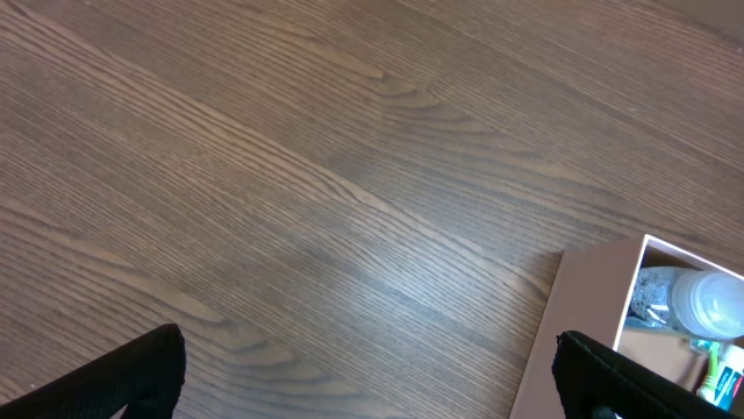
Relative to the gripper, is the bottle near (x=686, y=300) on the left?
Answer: No
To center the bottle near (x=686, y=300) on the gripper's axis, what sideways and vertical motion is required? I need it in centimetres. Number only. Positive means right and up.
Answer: (20.2, -8.6)
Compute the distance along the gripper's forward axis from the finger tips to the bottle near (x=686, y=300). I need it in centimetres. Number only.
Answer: 12.1
